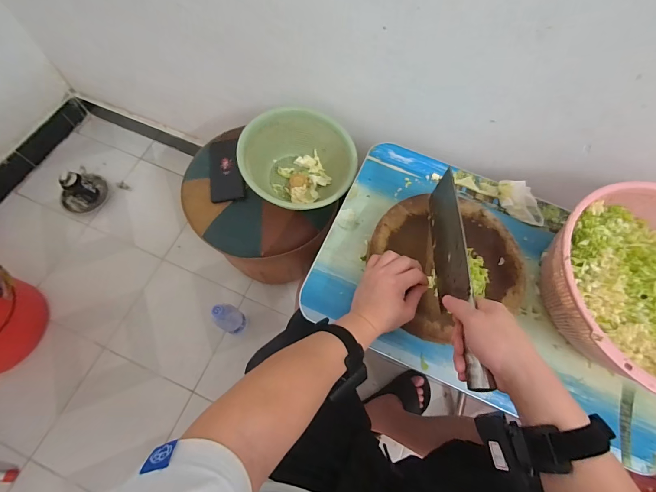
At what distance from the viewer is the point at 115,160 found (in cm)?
115.1

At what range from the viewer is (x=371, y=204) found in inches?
23.25

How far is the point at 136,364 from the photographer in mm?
929

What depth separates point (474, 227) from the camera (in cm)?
53.4

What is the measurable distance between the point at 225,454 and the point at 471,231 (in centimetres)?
46.6

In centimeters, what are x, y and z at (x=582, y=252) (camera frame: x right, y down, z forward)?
(36.8, 0.9, 46.0)

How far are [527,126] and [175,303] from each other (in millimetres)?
1003

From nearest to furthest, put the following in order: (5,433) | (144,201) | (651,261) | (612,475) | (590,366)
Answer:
(612,475), (651,261), (590,366), (5,433), (144,201)

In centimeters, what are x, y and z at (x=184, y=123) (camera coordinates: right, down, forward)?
(-47.3, -40.5, 104.7)

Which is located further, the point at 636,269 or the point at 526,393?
the point at 636,269

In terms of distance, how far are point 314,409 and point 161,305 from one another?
2.641 ft

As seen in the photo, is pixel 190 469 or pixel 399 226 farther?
pixel 399 226

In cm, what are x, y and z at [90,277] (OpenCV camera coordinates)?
(-74.8, 10.0, 100.0)

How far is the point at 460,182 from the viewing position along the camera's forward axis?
24.27 inches

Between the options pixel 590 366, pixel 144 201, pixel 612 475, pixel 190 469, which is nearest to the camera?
pixel 190 469

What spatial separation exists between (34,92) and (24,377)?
89.5 cm

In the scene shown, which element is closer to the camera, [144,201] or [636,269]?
[636,269]

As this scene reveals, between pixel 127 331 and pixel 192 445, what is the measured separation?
878 mm

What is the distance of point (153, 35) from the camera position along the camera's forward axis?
0.927 metres

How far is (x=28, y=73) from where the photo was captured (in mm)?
1020

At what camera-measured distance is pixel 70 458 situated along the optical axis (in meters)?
0.826

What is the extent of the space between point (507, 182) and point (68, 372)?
121.1 cm

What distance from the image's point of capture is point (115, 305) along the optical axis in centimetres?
98.7
